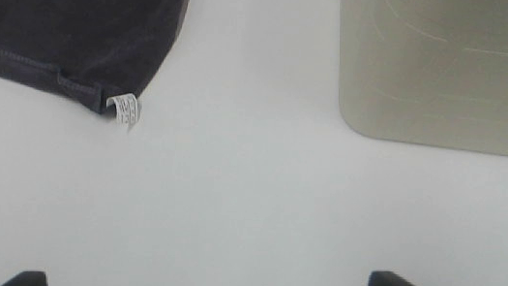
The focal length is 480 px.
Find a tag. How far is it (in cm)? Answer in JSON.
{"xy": [127, 104], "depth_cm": 39.8}
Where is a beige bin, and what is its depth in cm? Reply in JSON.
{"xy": [429, 70], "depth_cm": 31.4}
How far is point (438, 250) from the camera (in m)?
0.364
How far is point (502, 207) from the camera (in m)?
0.380
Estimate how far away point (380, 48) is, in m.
0.322
